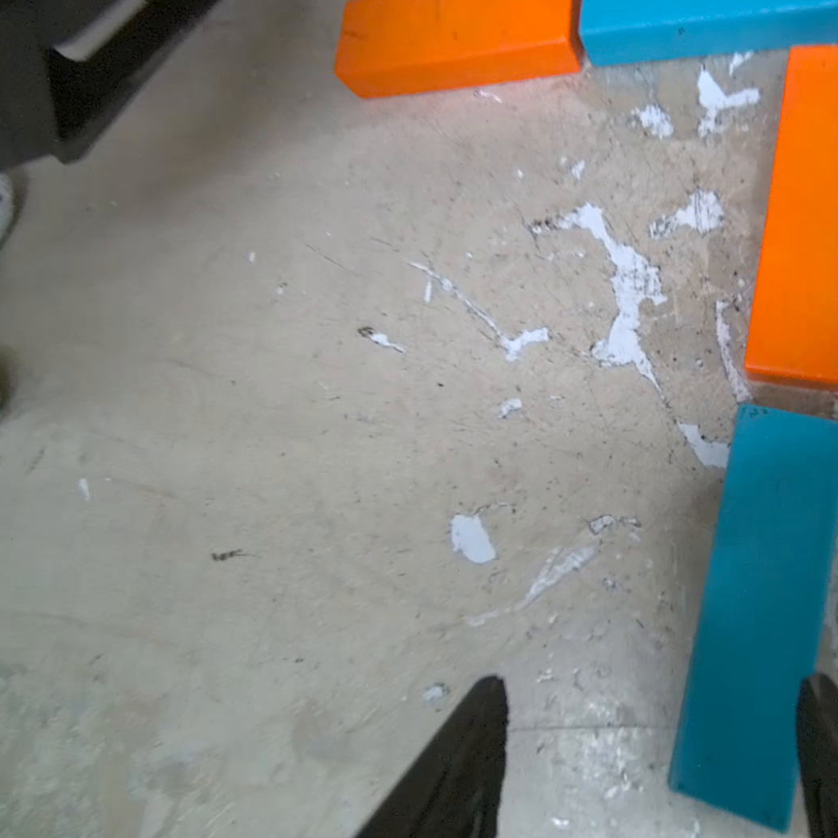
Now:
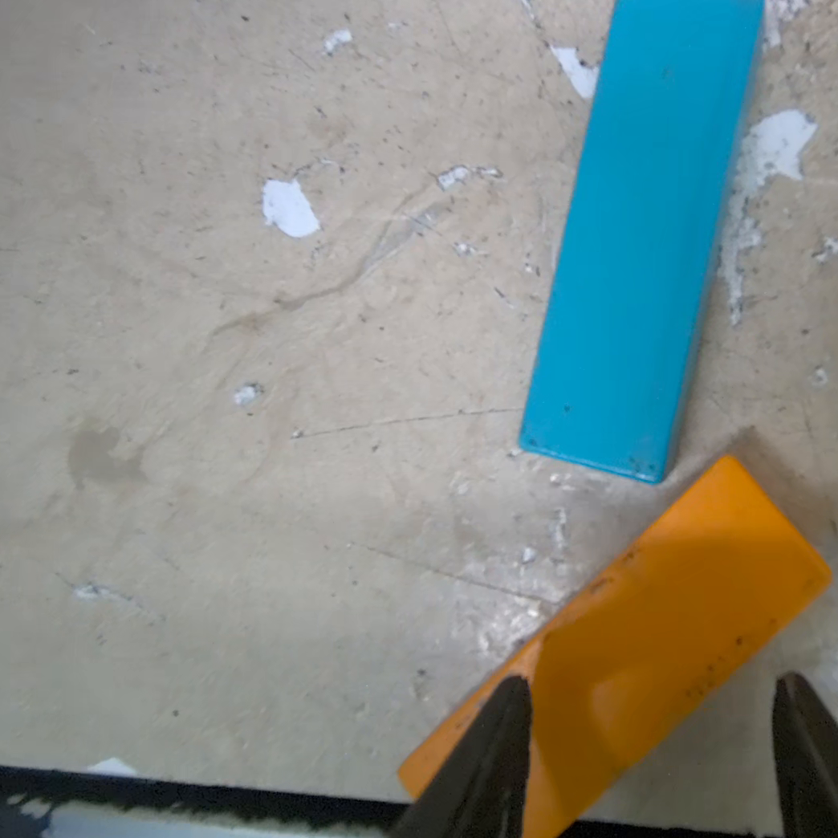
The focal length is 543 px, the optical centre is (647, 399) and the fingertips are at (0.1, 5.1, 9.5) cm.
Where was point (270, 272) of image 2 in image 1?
[455, 591]
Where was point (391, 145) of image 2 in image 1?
[552, 493]
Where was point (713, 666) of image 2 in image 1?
out of view
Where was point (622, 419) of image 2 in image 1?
[756, 772]
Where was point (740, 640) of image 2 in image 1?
out of view
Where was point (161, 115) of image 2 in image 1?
[374, 456]
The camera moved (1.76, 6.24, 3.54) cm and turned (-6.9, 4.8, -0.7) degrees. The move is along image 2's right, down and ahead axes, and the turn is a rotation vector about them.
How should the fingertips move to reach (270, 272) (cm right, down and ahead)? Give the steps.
In image 1: (455, 591)
Lens distortion: small, but non-square pixels can throw off triangulation
Depth by eye ≈ 13.1 cm
Right of the camera ≈ -9.1 cm
Down from the camera ≈ -2.9 cm
From the fingertips = (right, down, depth) − fingertips = (-9.1, -2.9, 13.1) − (0.1, 5.1, 9.5) = (-9.2, -8.0, 3.6) cm
Between the fingers? no
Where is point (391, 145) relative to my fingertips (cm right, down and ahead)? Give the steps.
In image 1: (552, 493)
Lens distortion: small, but non-square pixels can throw off triangulation
Depth by eye ≈ 12.8 cm
Right of the camera ≈ -6.1 cm
Down from the camera ≈ -5.6 cm
From the fingertips = (right, down, depth) − fingertips = (-6.1, -5.6, 12.8) − (0.1, 5.1, 9.5) = (-6.2, -10.7, 3.3) cm
Between the fingers? no
